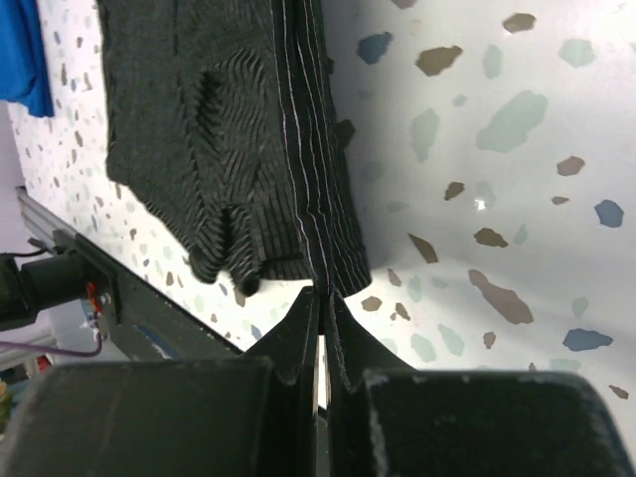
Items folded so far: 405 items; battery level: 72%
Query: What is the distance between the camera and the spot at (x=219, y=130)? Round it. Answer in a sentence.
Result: From the viewpoint of this photo, the spot at (x=219, y=130) is 23 cm away.
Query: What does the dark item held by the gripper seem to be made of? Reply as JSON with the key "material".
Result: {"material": "fabric"}
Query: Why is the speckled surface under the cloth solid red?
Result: It isn't red; the surface is whitish with scattered spots in brown, green and blue-grey.
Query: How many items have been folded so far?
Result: 405 items have been folded so far.
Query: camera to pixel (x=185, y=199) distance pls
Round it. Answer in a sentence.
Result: The picture puts pixel (x=185, y=199) at a depth of 28 cm.
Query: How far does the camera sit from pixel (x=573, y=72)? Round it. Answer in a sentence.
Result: Pixel (x=573, y=72) has a depth from the camera of 13 cm.
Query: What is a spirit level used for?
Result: A spirit level is used to check whether a surface is perfectly horizontal or vertical.
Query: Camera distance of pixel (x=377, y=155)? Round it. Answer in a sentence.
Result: In this image, the depth of pixel (x=377, y=155) is roughly 19 cm.
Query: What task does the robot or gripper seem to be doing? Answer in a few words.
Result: Handling or folding a garment
